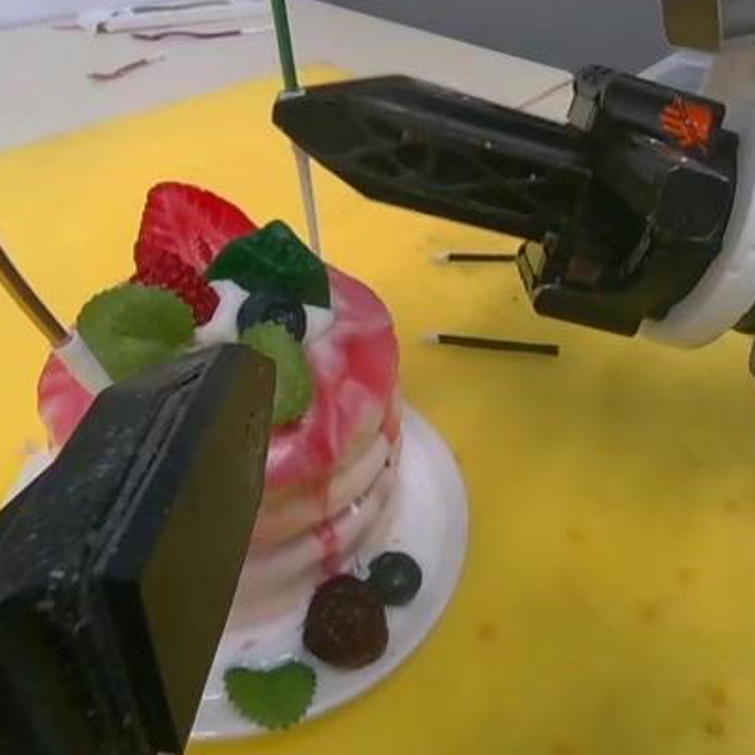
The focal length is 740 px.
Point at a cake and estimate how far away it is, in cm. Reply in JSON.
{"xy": [216, 280], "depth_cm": 15.4}
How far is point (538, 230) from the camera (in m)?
0.177
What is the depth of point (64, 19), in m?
0.634
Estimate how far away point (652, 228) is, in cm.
15.1
